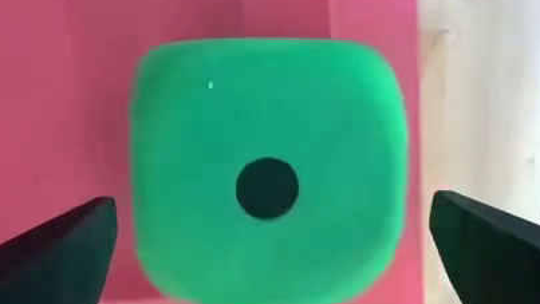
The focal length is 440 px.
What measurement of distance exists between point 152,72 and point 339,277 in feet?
0.256

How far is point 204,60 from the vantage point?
0.115m

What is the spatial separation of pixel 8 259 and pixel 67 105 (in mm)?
132

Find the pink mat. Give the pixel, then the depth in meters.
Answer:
(32,67), 0.183 meters

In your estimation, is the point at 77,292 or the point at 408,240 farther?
the point at 408,240

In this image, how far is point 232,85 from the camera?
11.4 cm

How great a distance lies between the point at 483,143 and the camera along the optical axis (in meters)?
0.208

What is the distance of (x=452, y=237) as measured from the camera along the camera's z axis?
10.3 cm

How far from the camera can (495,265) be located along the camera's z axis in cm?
8.8

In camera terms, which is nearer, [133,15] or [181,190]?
[181,190]

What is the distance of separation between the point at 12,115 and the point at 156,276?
0.372 ft

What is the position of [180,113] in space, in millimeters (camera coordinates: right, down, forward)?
(-24, -10, 113)

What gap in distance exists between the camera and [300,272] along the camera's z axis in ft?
0.405

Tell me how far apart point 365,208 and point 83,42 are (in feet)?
0.452

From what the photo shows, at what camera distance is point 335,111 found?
11.9cm

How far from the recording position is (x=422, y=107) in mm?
203

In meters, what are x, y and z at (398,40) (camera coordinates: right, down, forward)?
(0.057, -0.049, 0.197)

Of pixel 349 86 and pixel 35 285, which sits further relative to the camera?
pixel 349 86

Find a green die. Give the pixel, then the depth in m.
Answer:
(268, 189), 0.118 m
